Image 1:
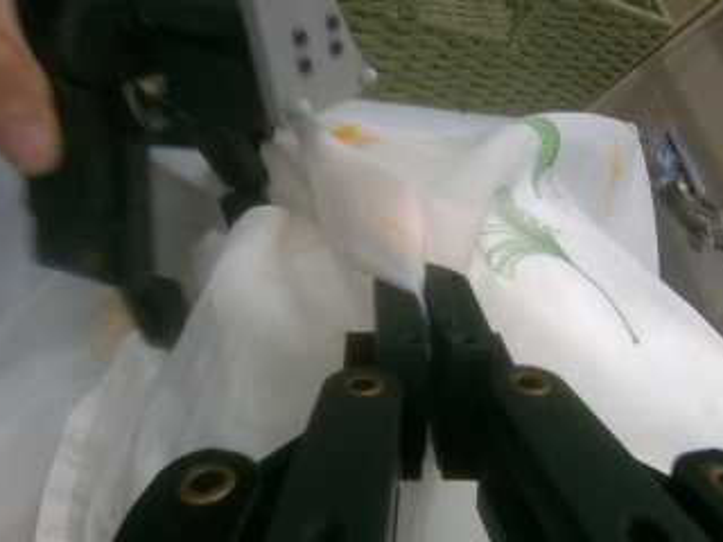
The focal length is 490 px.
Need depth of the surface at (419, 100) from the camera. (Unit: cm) 36.6 cm.
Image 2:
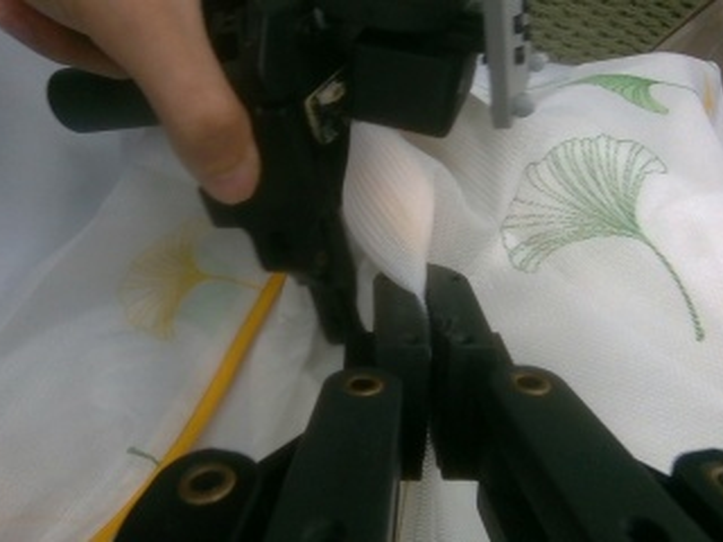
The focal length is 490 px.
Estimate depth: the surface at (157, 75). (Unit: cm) 11.0 cm.
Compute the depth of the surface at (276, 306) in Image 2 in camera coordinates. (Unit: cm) 20.5 cm.
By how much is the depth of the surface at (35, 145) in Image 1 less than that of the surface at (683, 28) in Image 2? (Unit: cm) 22.2 cm.
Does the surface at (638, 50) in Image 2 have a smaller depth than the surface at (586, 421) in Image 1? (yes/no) No.
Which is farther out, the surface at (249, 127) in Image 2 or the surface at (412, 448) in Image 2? The surface at (249, 127) in Image 2.
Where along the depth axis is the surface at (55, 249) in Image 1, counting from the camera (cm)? 15.8 cm.
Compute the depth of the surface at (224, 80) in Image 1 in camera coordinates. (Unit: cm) 13.5 cm.
